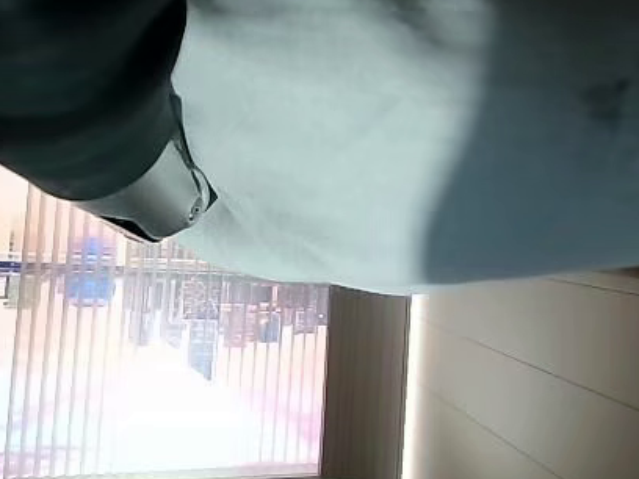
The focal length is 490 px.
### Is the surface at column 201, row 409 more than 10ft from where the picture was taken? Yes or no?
No.

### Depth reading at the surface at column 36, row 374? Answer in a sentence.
Seen from the camera, the surface at column 36, row 374 lies at a depth of 5.0ft.

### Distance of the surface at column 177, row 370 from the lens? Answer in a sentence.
Along the camera's viewing axis, the surface at column 177, row 370 is 5.7ft out.

